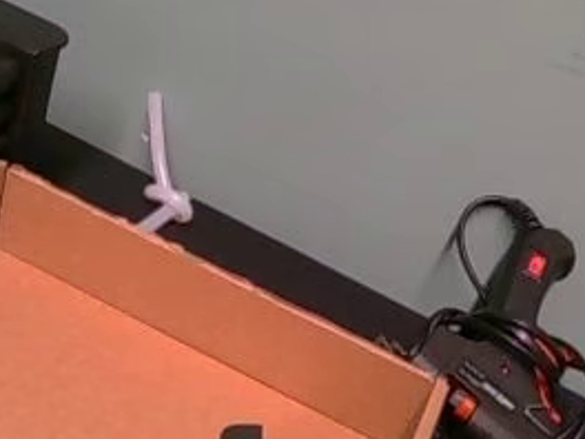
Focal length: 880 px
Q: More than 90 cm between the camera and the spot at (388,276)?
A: no
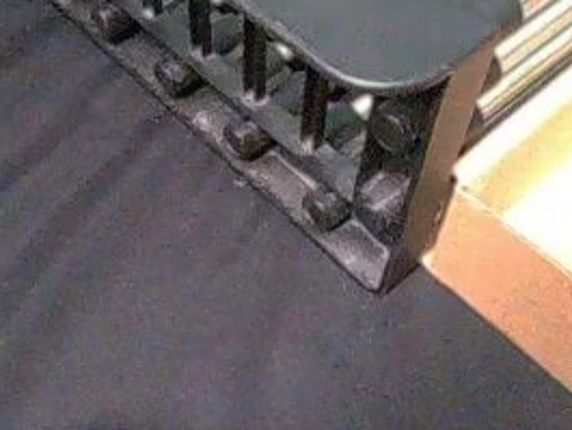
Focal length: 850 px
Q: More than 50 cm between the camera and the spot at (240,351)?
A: no
